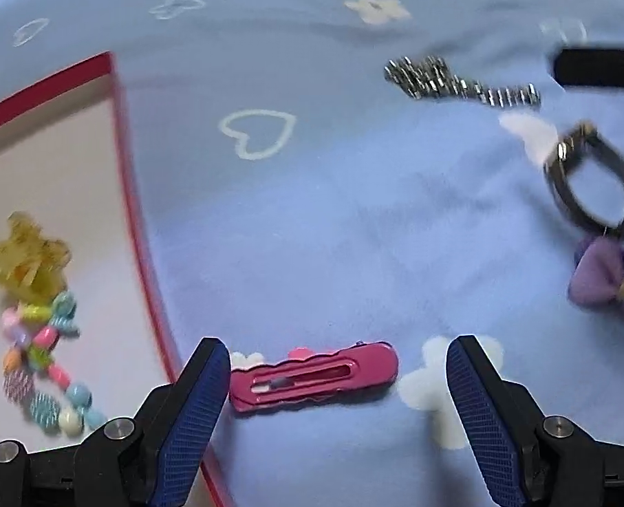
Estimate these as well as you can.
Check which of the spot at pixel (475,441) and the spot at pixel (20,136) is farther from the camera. Comparing the spot at pixel (20,136) and the spot at pixel (475,441), the more distant object is the spot at pixel (20,136).
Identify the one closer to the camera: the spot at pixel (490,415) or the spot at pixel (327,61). Of the spot at pixel (490,415) and the spot at pixel (327,61), the shallower in depth is the spot at pixel (490,415).
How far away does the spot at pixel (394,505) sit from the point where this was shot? The distance between the lens and the spot at pixel (394,505) is 11.8 centimeters.
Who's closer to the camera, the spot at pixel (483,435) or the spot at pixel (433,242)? Between the spot at pixel (483,435) and the spot at pixel (433,242), the one more in the foreground is the spot at pixel (483,435).
